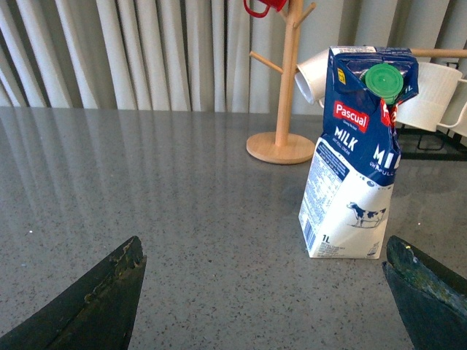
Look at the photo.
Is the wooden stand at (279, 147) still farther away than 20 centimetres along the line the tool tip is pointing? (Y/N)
Y
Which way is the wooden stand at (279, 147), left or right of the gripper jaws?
The wooden stand at (279, 147)? right.
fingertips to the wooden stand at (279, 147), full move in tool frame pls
You'd move 75 millimetres right, 142 millimetres down and 403 millimetres forward.
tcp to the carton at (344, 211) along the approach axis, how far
About 133 millimetres.
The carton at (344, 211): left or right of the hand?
The answer is right.
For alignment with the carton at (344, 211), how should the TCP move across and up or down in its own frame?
In the gripper's own frame, pointing the fingers straight at the carton at (344, 211) calls for a shift of 91 millimetres right and 85 millimetres down.
